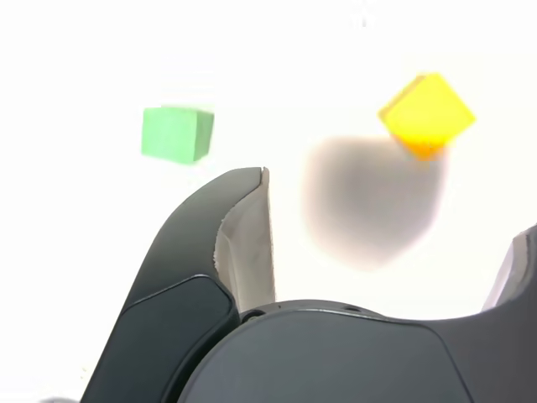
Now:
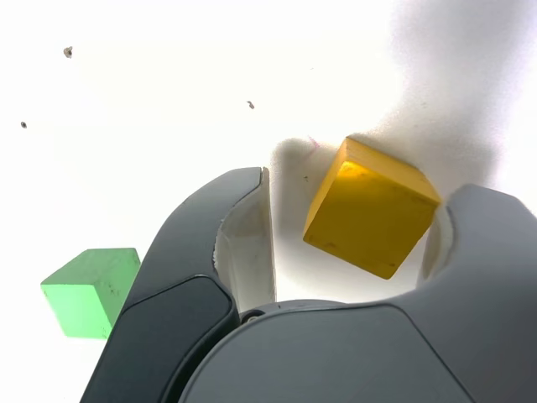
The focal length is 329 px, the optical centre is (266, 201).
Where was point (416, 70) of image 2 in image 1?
[480, 48]
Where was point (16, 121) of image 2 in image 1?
out of view
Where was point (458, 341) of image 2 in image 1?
on the gripper
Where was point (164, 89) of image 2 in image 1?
out of view
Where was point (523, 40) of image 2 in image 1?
out of view
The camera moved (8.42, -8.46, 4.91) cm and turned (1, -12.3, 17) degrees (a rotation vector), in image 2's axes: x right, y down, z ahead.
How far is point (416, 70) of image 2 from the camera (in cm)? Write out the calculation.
In image 1: (480, 48)
Lens distortion: small
With the camera's turn undone = (480, 48) rotated by (-1, 12.3, -17) degrees = (527, -46)
Parallax in y = -46 - 70 = -116 px
Pixels from centre = -46 - 201 = -247 px
Depth = (focal length · move down - pixels from centre · move ahead) / parallax = (329 · (-8.46) - (-247) · 4.91) / (-116) = (-2783.34 - (-1212.77)) / (-116) = -1570.57 / (-116) = 13.5 cm
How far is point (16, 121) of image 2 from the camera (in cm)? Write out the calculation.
In image 1: out of view, so can't triangulate
Estimated depth ≈ 18.5 cm
